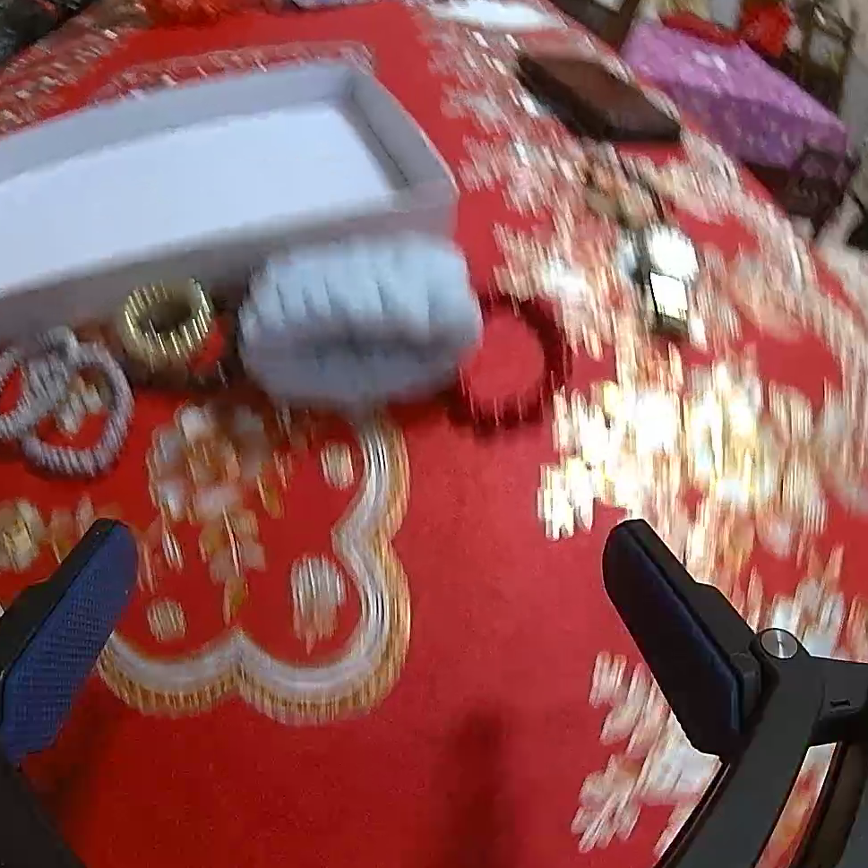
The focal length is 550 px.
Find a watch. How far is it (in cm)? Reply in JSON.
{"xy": [662, 278], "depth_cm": 23.5}
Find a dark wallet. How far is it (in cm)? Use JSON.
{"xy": [595, 98], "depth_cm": 35.9}
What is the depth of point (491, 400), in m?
0.201
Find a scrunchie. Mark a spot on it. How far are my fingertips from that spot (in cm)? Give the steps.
Where the fingertips would meet: at (366, 520), depth ≈ 12.9 cm
Scrunchie: at (357, 322), depth ≈ 17.5 cm
Forward = object depth − fingertip depth = 17.5 − 12.9 = 4.6 cm
Right of the fingertips ≈ -0.2 cm
Down from the fingertips ≈ -5.1 cm
Distance = √(forward² + right² + down²) = √(4.6² + (-0.2)² + (-5.1)²) = 6.9 cm
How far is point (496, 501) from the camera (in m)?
0.175
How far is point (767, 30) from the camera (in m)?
2.009
